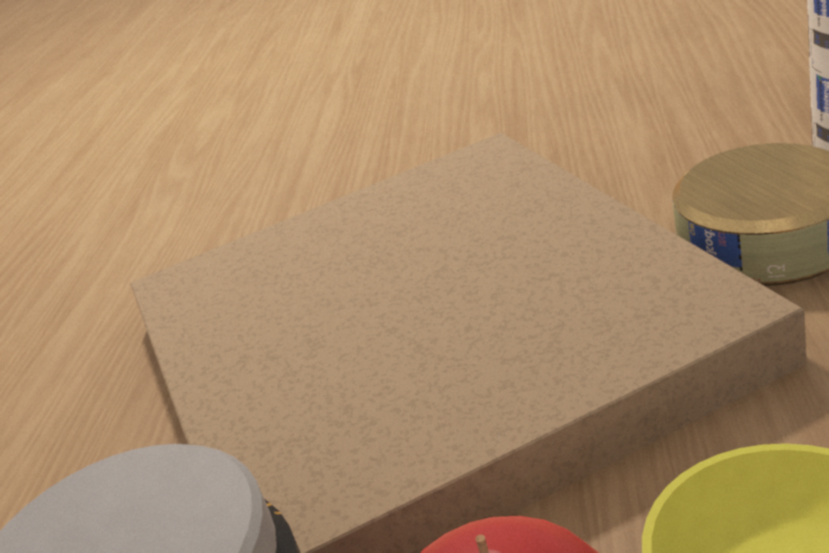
How far from the camera would you say the can @ 759,211 is? Reply in plain English.

It's about 442 mm away.

What's the distance to the surface at 794,137 from the camera position? Reply in plain English.

The depth is 567 mm.

Can you see whether the surface at 395,124 or the surface at 272,23 is farther from the camera? Reply in plain English.

The surface at 272,23 sits farther back.

